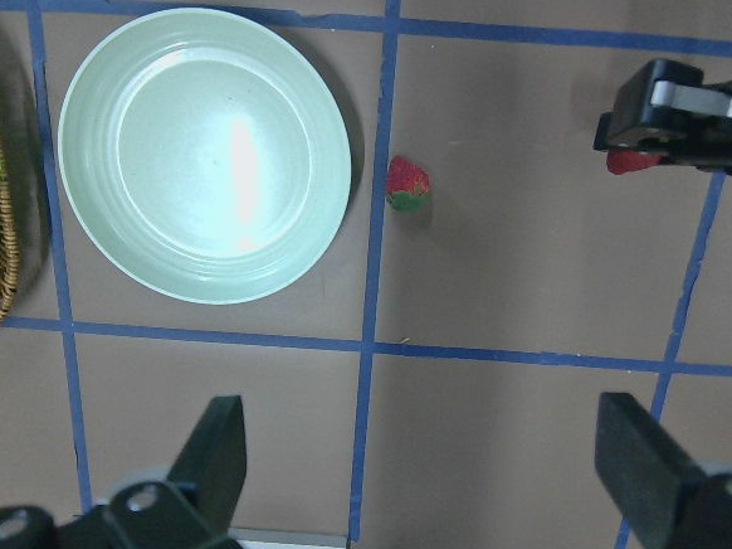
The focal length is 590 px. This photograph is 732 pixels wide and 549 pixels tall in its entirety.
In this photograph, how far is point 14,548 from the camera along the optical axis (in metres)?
0.089

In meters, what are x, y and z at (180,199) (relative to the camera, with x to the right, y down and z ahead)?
(-0.133, -0.054, 0.422)

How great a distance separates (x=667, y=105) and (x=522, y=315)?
232 mm

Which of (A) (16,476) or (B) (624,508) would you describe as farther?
(A) (16,476)

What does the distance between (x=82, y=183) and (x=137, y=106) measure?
2.58 inches

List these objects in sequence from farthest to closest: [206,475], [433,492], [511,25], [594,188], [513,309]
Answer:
[433,492]
[513,309]
[594,188]
[511,25]
[206,475]

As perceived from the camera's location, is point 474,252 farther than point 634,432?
Yes

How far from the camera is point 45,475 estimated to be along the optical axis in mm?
519

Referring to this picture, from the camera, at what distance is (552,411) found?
477 mm

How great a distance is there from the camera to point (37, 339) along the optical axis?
47.3cm

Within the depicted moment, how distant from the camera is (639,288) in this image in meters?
0.438

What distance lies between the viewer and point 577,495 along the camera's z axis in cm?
50.5

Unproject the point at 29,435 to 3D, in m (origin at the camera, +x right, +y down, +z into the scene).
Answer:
(-0.286, 0.136, 0.505)

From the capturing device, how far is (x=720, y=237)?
422 millimetres

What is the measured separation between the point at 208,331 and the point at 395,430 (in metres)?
0.172

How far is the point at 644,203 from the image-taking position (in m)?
0.416

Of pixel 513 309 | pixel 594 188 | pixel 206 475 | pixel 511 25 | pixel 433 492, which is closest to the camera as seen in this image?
pixel 206 475

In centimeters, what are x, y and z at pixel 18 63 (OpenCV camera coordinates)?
(-23.7, -14.4, 40.0)

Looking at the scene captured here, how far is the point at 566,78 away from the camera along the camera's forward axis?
0.389m

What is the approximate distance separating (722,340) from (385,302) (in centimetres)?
26.3

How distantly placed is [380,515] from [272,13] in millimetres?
413

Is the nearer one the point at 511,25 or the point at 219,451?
the point at 219,451

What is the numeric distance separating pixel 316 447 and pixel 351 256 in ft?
0.567
